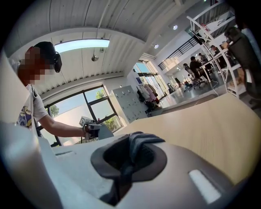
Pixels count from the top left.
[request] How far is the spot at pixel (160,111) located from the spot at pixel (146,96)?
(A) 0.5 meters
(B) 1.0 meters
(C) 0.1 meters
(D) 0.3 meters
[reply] B
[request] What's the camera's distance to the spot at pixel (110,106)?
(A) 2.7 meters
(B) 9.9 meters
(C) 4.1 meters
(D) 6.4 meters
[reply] A
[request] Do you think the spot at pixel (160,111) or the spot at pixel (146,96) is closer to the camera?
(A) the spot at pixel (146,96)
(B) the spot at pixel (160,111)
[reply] B
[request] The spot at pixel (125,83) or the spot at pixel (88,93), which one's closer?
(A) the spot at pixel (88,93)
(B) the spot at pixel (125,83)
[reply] A
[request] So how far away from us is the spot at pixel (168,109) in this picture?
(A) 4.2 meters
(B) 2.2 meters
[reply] B
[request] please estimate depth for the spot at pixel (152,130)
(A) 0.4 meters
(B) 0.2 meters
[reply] A
